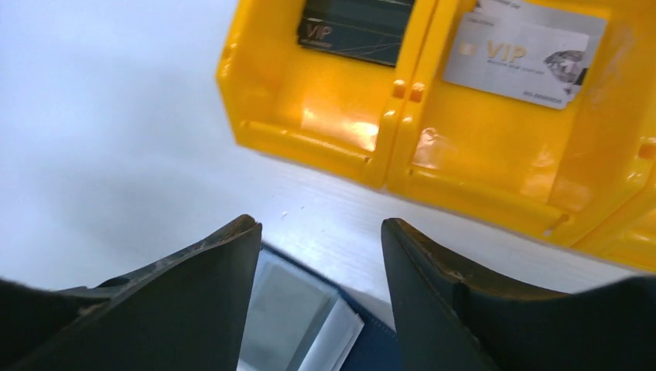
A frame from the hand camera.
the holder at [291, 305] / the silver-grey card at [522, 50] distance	262 mm
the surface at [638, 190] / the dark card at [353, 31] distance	205 mm
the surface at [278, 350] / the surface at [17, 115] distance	376 mm
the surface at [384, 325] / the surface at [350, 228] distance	79 mm
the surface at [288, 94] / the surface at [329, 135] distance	51 mm
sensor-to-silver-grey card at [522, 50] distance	239 mm
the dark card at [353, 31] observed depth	261 mm
